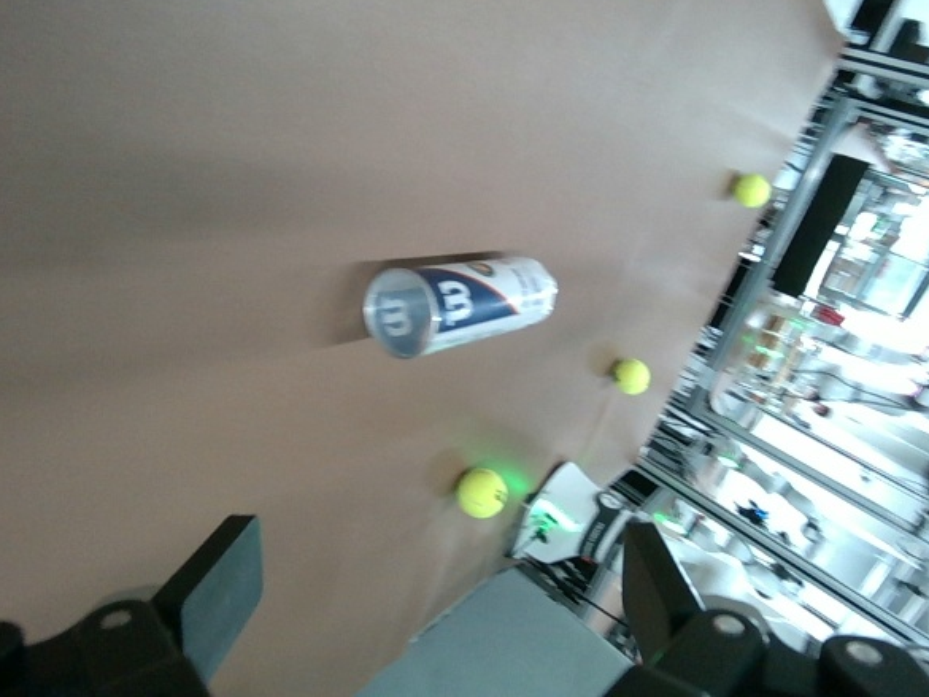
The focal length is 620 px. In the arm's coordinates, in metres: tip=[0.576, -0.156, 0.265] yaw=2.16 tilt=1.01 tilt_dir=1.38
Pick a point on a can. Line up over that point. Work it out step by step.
Can: at (429, 308)
Where the gripper would land: (37, 213)
Error right in the image ≈ 0.202 m
Error up in the image ≈ -0.162 m
Image right, in the arm's axes = (cos(yaw), sin(yaw)) = (cos(2.16), sin(2.16)) = (-0.556, 0.831)
Image up, in the arm's axes = (-sin(yaw), cos(yaw)) = (-0.831, -0.556)
Move = error right × image right + error up × image up = 0.202 × (-0.556, 0.831) + (-0.162) × (-0.831, -0.556) = (0.022, 0.258) m
New position = tip + move = (0.576, -0.156) + (0.022, 0.258) = (0.598, 0.102) m
Distance to move = √(0.022² + 0.258²) = 0.259 m
Lined up before moving (within 0.02 m)? 0.259 ≥ 0.02, so no
